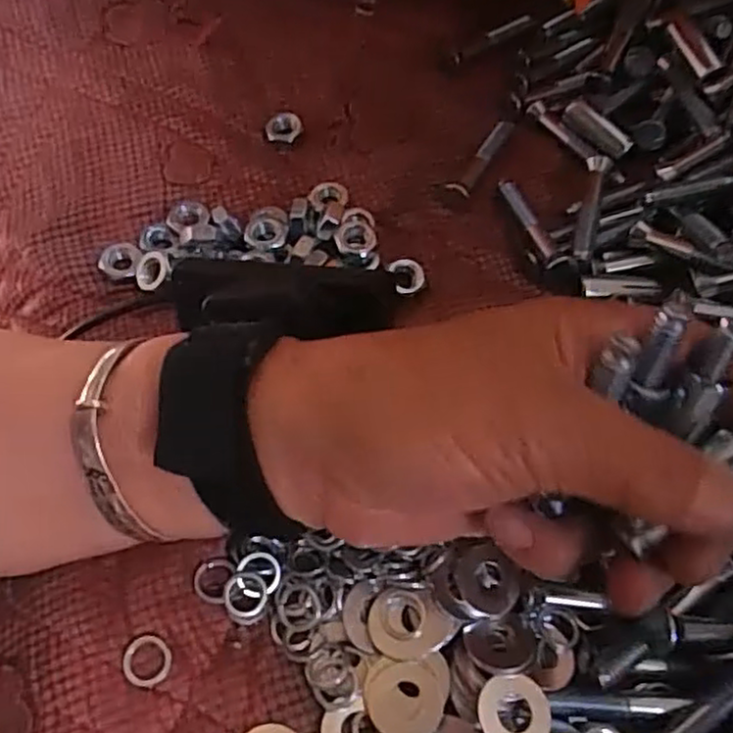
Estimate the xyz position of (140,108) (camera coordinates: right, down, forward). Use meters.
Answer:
(-0.103, -0.118, 0.316)

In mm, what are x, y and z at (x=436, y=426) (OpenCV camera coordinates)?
(16, 14, 157)

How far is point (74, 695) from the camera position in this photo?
0.20 metres

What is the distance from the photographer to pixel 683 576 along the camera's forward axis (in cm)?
16.9

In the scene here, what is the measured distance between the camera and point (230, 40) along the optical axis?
331 mm

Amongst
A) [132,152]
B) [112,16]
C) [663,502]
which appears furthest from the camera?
[112,16]

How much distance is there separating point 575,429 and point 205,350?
93 millimetres

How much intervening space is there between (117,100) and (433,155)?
14.7cm

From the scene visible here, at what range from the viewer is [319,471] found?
0.570ft

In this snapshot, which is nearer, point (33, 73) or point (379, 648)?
point (379, 648)

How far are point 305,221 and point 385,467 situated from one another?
0.472 ft

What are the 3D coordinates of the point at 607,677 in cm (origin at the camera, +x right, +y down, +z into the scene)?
(7.1, 9.2, 20.4)

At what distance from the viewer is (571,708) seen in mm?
207

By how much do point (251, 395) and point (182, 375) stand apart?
19 mm

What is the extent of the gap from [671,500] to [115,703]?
16.4 centimetres

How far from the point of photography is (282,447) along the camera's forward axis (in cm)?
17.5

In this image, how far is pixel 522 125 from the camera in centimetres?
32.5

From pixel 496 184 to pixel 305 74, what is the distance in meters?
0.11

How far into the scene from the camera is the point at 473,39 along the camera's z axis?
34.1 cm

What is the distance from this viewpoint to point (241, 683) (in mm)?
207

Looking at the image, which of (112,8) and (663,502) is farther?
(112,8)

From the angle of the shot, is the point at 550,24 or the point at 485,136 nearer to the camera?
the point at 485,136

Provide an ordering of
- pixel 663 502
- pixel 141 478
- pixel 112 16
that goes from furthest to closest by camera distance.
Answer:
1. pixel 112 16
2. pixel 141 478
3. pixel 663 502
